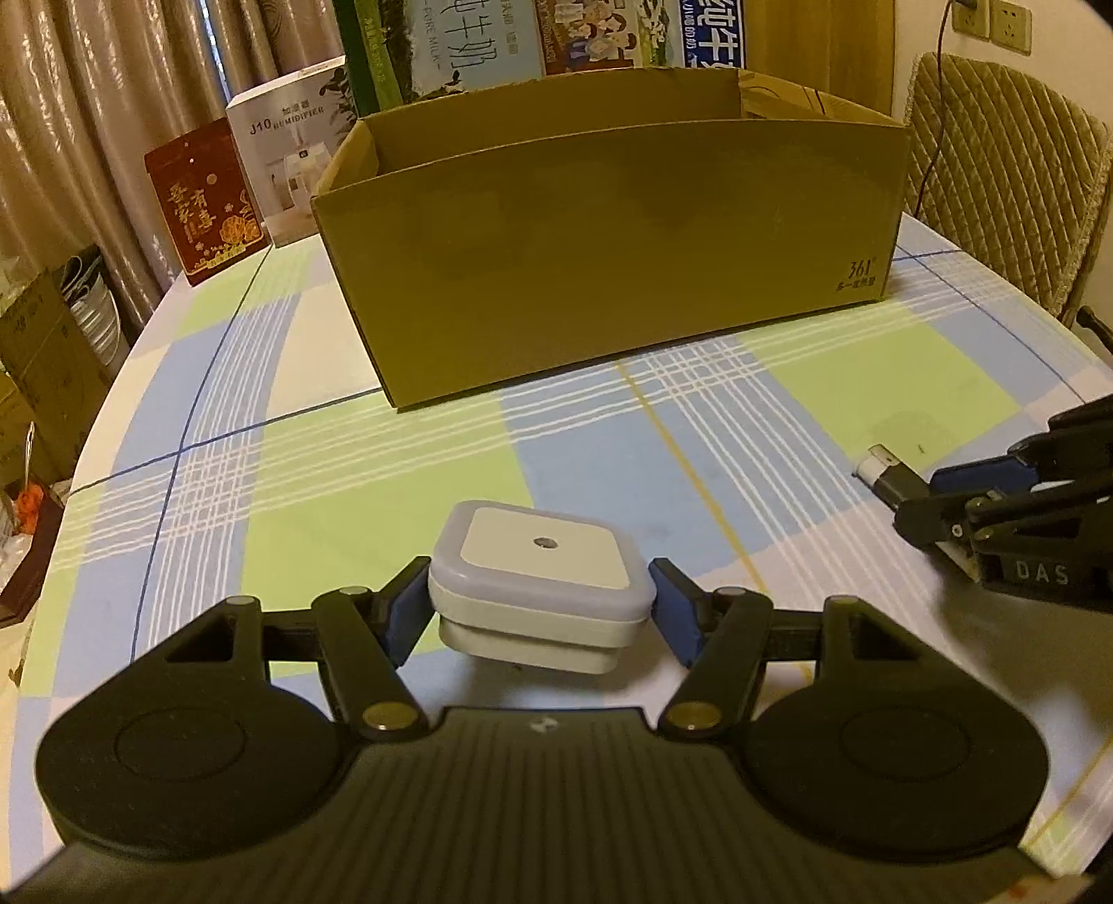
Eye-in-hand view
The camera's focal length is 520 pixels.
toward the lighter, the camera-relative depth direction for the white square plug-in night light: farther
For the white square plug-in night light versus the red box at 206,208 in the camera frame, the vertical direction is down.
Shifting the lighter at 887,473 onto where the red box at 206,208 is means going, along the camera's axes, 521 millimetres to the left, 270 millimetres up and 247 millimetres forward.
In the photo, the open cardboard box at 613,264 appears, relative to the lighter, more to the left.
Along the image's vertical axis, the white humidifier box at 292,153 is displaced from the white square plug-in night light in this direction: up.
